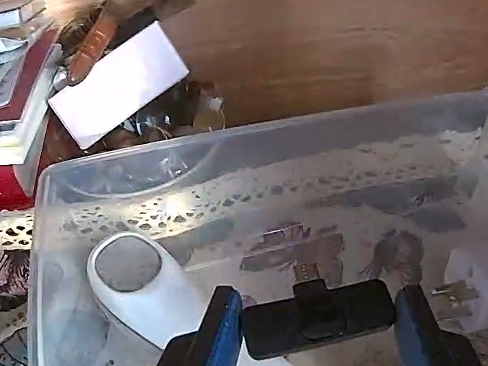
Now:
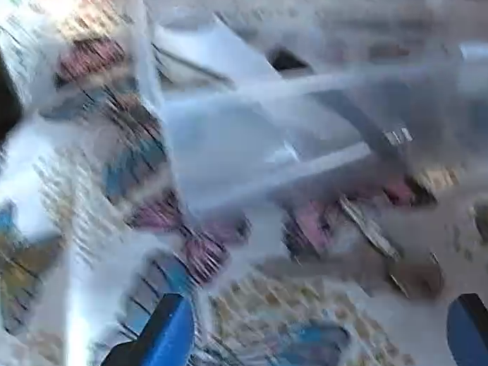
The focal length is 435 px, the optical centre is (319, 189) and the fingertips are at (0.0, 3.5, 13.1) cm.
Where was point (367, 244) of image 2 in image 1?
out of view
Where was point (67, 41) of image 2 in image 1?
[0, 251]
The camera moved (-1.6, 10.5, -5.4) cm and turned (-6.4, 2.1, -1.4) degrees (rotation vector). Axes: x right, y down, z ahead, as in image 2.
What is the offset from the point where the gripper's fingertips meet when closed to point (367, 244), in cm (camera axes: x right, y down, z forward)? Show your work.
In image 1: out of view, so can't triangulate
Depth ≈ 18.6 cm
Right of the camera = (x - centre x) · depth / focal length = (367 - 319) · 18.6 / 435 = 2.1 cm
Down from the camera = (y - centre y) · depth / focal length = (244 - 189) · 18.6 / 435 = 2.4 cm
From the fingertips = (right, down, depth) - fingertips = (2.1, 2.4, 18.6) - (0.0, 3.5, 13.1) = (2.1, -1.1, 5.5) cm
Between the fingers? no
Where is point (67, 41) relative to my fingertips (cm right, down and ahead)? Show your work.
In image 1: (0, 251)
Lens distortion: too large to triangulate
Depth ≈ 23.2 cm
Right of the camera ≈ -16.2 cm
Down from the camera ≈ -9.5 cm
From the fingertips = (right, down, depth) - fingertips = (-16.2, -9.5, 23.2) - (0.0, 3.5, 13.1) = (-16.2, -13.0, 10.1) cm
Between the fingers? no
